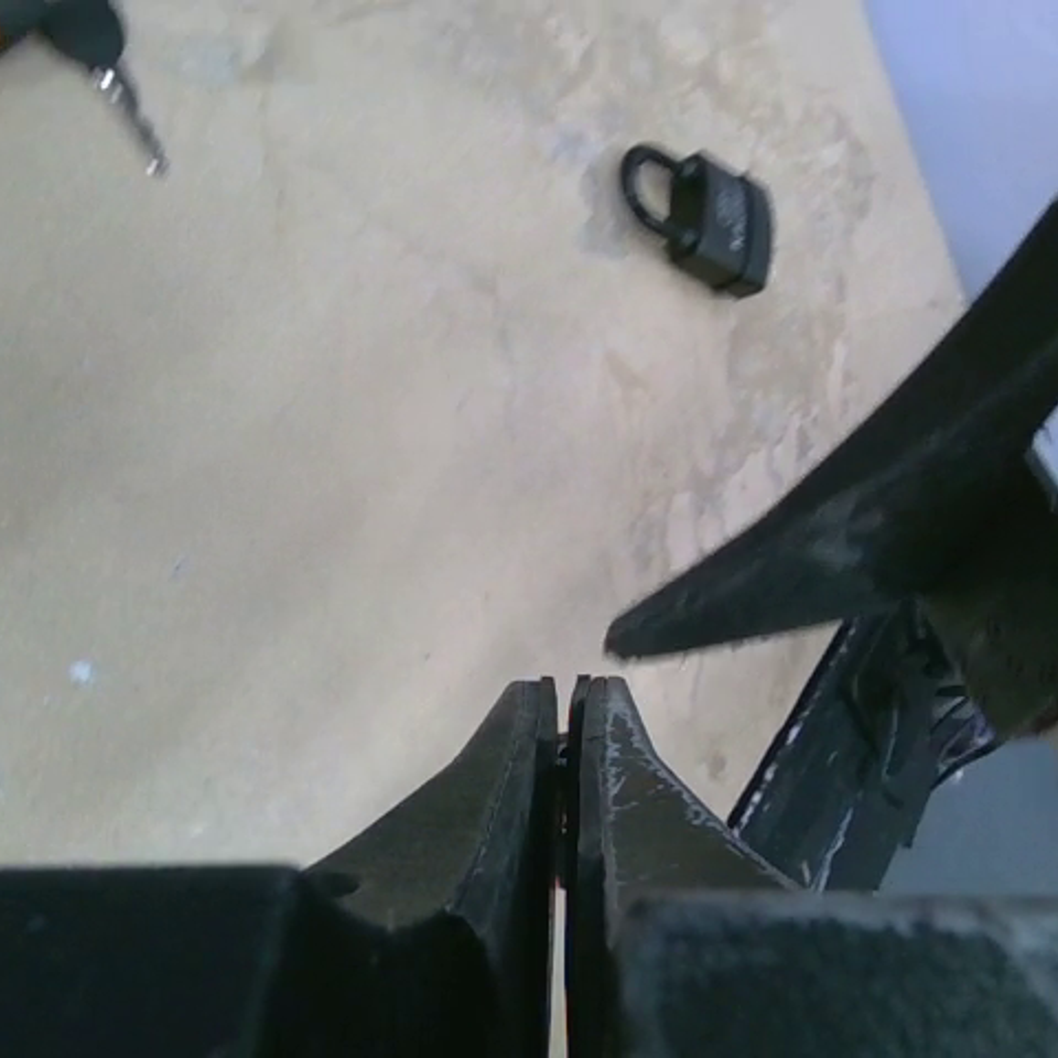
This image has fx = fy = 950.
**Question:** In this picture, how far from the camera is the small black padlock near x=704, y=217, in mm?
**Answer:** Around 428 millimetres.

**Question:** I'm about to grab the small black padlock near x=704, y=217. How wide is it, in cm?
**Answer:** Around 5.0 centimetres.

